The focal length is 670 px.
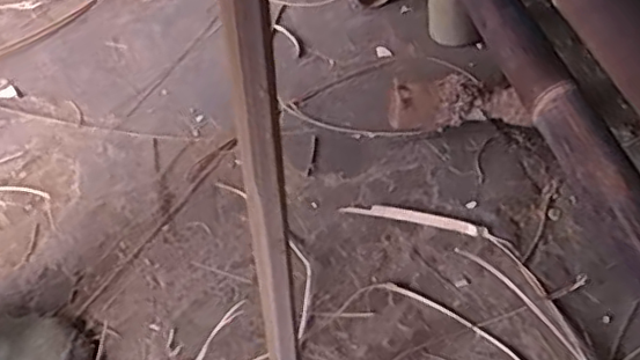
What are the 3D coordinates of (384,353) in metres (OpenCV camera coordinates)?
(0.071, 0.190, 0.736)

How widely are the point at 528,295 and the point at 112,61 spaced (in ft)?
2.26

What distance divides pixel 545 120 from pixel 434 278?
223 millimetres

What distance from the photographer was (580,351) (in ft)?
2.28

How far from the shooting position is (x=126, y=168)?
0.91 metres

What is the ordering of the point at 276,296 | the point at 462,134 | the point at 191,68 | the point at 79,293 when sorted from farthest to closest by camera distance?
the point at 191,68 > the point at 462,134 > the point at 79,293 > the point at 276,296

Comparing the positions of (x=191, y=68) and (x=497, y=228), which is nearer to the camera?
(x=497, y=228)

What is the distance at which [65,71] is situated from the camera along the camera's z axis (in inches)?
40.55

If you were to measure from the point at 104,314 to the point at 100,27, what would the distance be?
50.3 cm

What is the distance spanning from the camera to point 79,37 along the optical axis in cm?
107.3

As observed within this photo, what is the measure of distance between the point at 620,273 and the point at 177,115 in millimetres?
607

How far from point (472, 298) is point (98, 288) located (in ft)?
1.44

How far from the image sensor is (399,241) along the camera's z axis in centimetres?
81.6

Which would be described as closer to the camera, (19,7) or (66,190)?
(66,190)

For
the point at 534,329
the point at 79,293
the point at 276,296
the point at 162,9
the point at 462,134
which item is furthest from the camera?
the point at 162,9

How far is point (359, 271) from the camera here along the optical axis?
2.624ft

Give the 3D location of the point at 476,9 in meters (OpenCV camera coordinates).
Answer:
(0.192, -0.209, 0.817)

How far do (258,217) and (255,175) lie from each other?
0.02 m

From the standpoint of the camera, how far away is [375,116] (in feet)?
3.03

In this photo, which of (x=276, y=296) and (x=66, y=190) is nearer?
(x=276, y=296)

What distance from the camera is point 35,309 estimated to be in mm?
803

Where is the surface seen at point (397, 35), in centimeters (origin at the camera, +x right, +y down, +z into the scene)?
(11.9, -22.2, 102.4)

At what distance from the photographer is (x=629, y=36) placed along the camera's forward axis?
1.758 feet
